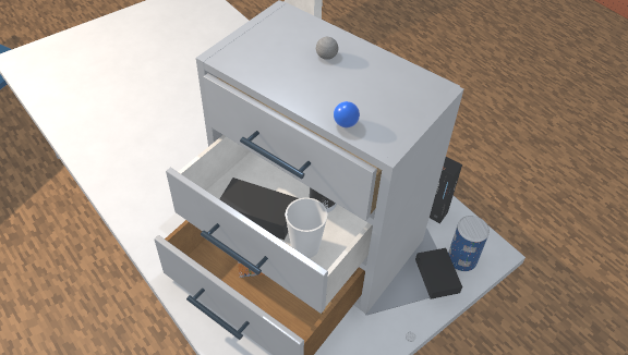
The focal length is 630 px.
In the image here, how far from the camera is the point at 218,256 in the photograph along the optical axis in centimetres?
135.2

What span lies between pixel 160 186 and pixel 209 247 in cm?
23.0

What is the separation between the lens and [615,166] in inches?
95.01

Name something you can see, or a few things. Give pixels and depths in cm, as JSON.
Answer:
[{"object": "ball", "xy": [346, 114], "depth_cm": 96.6}, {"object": "can", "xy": [468, 243], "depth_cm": 128.5}, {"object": "box", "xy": [438, 273], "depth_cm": 132.8}]

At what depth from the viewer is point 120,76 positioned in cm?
174.2

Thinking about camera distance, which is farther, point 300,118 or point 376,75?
point 376,75

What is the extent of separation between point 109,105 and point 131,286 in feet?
2.13

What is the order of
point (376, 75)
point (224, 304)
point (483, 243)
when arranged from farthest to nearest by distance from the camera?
point (483, 243) > point (224, 304) > point (376, 75)

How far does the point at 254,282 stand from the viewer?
51.72 inches

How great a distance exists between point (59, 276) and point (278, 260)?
123.4 cm

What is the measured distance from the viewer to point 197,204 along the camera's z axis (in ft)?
3.77

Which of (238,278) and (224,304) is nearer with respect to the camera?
(224,304)

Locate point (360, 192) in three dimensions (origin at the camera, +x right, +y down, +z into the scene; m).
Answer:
(0.075, 0.024, 1.017)

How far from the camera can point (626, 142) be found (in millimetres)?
2499

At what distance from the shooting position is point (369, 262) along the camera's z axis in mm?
1162

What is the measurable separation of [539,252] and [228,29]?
127.7cm

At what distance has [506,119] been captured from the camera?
2565 mm

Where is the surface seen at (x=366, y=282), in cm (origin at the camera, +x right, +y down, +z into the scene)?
(10.2, 20.1, 121.3)
